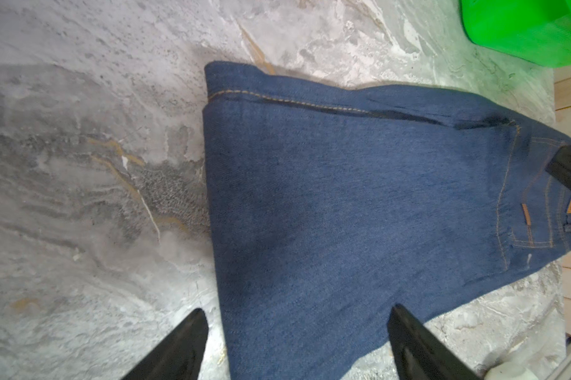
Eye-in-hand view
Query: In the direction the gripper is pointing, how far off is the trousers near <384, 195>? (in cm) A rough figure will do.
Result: 10
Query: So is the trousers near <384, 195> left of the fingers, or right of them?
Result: right
